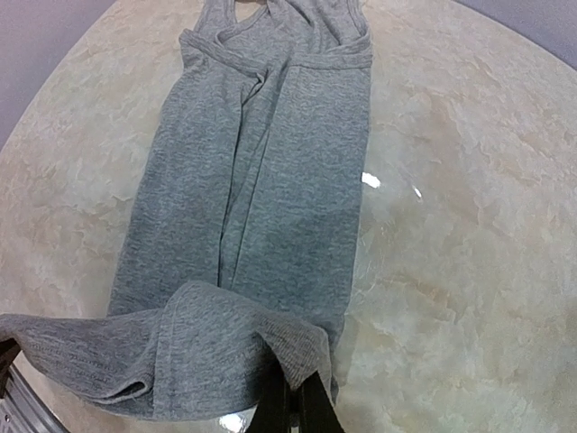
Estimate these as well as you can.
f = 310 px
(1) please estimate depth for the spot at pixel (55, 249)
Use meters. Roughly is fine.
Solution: Roughly 0.28 meters.
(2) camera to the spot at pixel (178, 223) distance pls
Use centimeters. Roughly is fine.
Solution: Estimated at 26 centimeters.
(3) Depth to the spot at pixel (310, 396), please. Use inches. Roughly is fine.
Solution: Depth: 3 inches.
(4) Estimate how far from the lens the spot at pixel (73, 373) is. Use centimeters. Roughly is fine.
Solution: It's about 11 centimeters away.
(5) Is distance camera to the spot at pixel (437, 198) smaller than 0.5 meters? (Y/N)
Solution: Y
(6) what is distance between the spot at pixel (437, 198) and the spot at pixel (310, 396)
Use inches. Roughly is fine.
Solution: Straight line: 9 inches.
